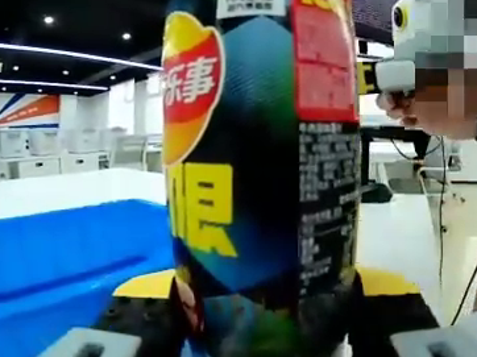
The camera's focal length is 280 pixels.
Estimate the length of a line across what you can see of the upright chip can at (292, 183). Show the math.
Real span ≈ 5.7 cm
Edge pixels: (168, 191), (360, 180)
Span in the image = √((360 − 168)² + (191 − 180)²) = 192 px
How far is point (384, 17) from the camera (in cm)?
77.9
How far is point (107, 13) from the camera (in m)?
3.28
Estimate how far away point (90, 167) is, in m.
2.12
